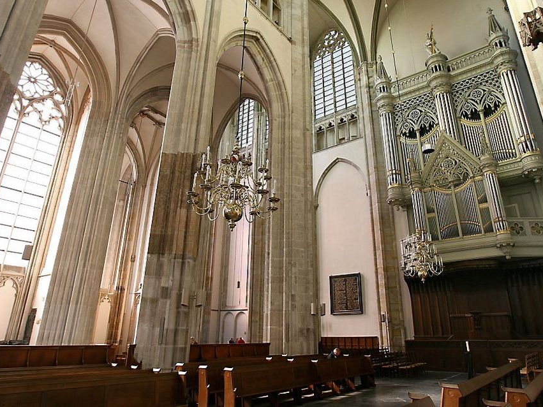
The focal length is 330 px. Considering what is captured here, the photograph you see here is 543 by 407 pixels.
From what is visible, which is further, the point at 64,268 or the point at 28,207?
the point at 28,207

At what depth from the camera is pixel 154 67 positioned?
1271 centimetres

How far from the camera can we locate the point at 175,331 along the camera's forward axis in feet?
20.2

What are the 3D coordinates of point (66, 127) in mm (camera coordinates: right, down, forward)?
(-9256, -3460, 15646)

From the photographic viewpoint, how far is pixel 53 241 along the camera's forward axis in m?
13.7

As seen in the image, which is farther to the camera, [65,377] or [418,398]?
[65,377]

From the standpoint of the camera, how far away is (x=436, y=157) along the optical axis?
1199cm

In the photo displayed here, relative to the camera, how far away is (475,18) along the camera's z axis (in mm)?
14270

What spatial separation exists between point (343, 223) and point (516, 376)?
10329 mm

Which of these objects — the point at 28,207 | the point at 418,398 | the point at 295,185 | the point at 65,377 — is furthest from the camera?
the point at 28,207

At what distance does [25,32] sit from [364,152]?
508 inches

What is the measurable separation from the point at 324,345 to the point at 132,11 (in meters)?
14.4

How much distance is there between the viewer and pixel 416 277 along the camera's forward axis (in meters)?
12.3

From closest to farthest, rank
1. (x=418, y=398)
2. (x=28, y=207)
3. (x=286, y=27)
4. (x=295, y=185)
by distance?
1. (x=418, y=398)
2. (x=295, y=185)
3. (x=286, y=27)
4. (x=28, y=207)

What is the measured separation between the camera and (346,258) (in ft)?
49.7

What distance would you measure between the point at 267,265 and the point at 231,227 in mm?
2863

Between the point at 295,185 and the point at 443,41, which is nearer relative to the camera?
the point at 295,185

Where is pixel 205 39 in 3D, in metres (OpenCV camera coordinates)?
(-1.64, -4.13, 8.50)

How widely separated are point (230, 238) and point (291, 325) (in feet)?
33.8

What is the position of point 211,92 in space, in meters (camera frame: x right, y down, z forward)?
(-1.44, -2.69, 8.13)

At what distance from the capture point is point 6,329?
13.1 m

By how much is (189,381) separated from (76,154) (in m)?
11.9

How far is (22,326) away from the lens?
43.3ft
